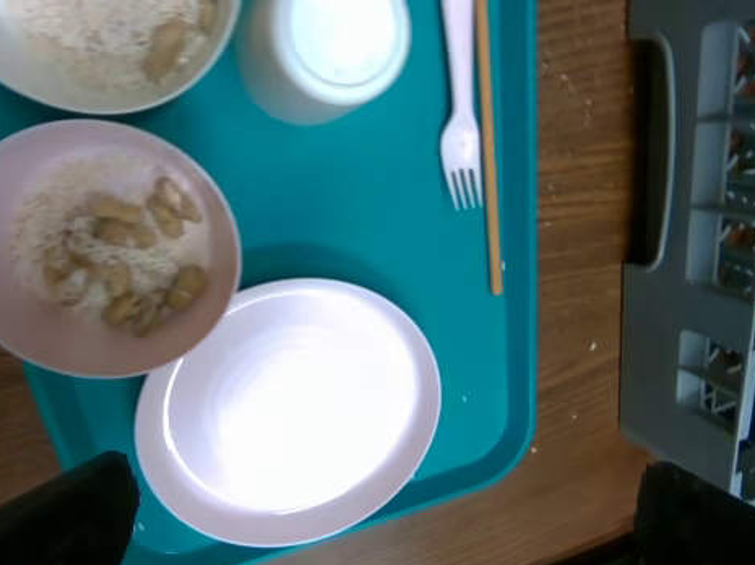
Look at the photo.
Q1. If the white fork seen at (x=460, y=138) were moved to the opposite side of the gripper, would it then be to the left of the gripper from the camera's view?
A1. yes

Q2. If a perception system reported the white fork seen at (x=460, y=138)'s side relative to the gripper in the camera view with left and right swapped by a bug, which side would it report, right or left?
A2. left

